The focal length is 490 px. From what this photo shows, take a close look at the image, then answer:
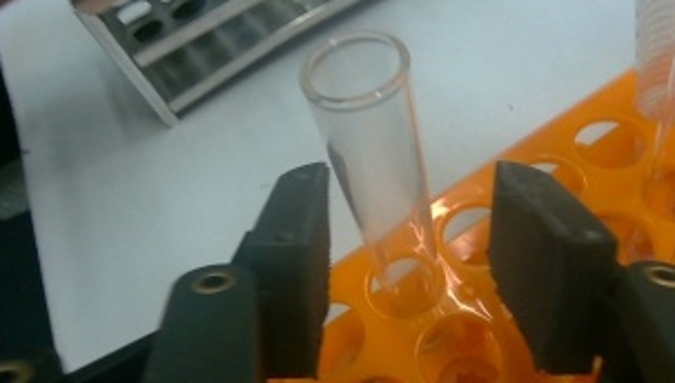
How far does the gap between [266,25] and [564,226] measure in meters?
0.224

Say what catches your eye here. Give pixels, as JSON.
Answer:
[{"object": "clear uncapped tube", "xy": [373, 150]}]

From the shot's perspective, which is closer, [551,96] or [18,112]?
[551,96]

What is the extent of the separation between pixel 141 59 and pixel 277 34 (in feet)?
0.225

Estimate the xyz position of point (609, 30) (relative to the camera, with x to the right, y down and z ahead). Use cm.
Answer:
(12.6, -7.5, 21.6)

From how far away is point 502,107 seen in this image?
0.681 ft

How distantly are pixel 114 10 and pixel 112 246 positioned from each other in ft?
0.381

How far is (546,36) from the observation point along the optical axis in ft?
0.740

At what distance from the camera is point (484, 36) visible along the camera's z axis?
23.8cm

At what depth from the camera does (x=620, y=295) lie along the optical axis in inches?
2.60

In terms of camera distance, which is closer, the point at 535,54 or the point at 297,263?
the point at 297,263

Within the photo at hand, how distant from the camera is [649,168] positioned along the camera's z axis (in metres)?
0.118

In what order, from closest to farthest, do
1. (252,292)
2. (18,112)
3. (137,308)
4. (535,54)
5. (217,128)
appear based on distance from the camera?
(252,292) → (137,308) → (535,54) → (217,128) → (18,112)

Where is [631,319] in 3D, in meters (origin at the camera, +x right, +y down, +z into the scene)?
(0.040, 0.017, 0.062)

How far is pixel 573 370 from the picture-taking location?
75 mm

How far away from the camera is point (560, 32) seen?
0.738 feet

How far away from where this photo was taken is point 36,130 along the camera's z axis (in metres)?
0.300

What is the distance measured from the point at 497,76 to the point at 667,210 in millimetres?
122
